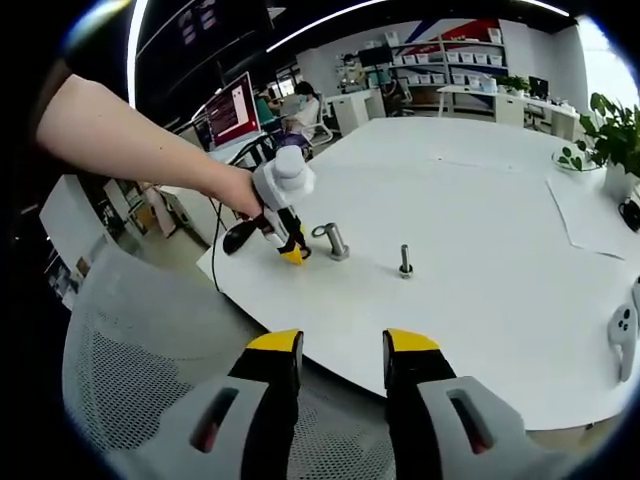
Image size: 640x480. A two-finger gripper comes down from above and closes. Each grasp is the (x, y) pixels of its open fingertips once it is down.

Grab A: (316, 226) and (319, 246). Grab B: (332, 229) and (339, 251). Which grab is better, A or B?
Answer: B

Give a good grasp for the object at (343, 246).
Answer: [[323, 247], [347, 235]]

